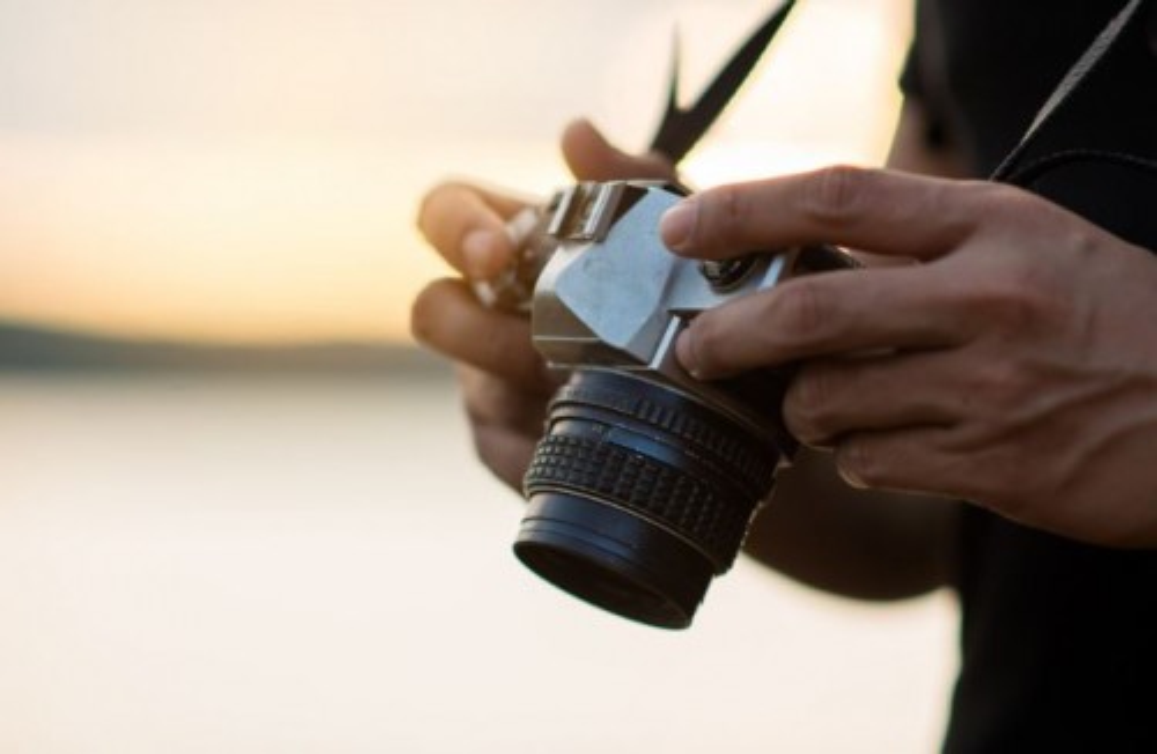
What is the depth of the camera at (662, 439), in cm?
110.1
